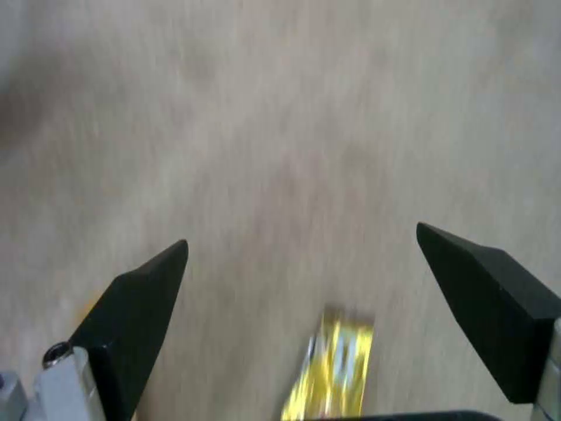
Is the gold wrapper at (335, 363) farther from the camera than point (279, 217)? no
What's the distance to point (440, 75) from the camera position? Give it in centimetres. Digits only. 53.8
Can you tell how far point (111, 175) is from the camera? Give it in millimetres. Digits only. 350
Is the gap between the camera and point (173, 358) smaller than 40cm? yes
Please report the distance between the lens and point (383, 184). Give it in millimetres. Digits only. 408
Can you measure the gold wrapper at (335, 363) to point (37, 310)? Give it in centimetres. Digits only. 29.4
